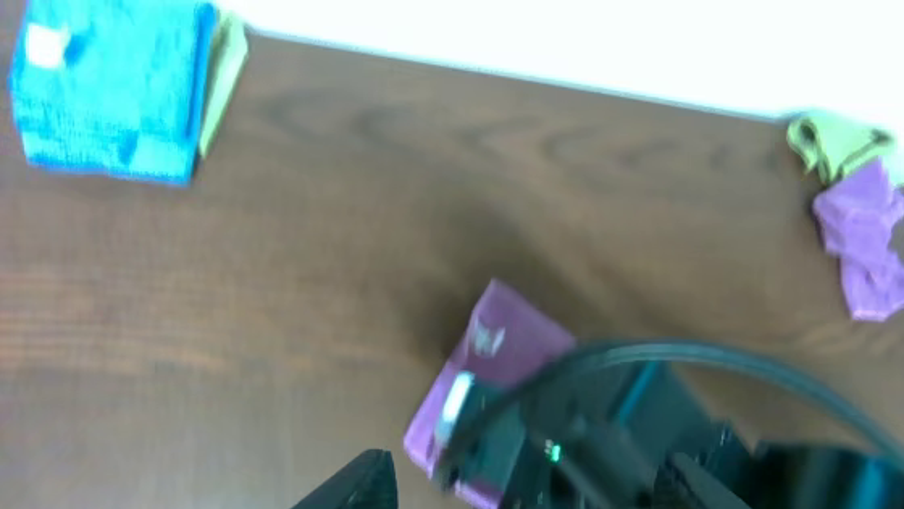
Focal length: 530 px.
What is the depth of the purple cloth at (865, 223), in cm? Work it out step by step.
Actual span ≈ 18.3 cm
Edges: (847, 177), (898, 308)
Span in the image = √((898 − 847)² + (308 − 177)²) = 141 px
Depth = focal length × actual span ÷ span in the image = 530 × 18.3 ÷ 141 = 68.8 cm
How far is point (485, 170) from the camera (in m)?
0.561
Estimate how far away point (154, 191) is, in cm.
44.4
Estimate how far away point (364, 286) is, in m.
0.472
